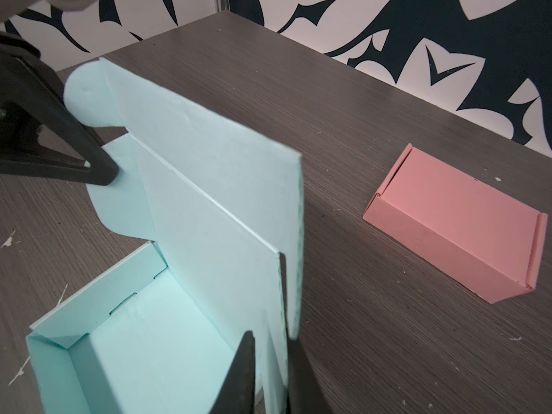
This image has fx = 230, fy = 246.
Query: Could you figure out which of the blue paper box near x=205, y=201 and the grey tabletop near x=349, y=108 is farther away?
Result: The grey tabletop
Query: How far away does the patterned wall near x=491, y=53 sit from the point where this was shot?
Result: 38.2 centimetres
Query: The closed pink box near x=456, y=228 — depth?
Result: 23.6 centimetres
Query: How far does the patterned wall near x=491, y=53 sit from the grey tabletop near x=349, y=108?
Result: 22.9 centimetres
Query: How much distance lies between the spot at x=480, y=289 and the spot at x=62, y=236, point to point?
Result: 45.9 centimetres
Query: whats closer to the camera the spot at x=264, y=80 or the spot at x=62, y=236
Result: The spot at x=62, y=236
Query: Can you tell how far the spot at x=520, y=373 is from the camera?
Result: 20.6 centimetres
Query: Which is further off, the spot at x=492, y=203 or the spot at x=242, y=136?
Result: The spot at x=492, y=203
